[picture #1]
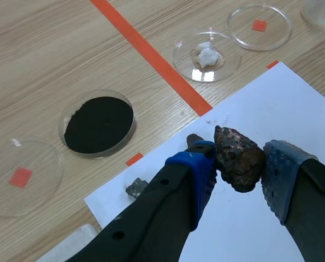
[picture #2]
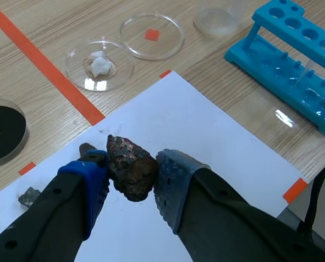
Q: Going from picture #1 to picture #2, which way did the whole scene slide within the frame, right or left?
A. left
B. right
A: A
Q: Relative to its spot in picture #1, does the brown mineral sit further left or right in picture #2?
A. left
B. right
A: A
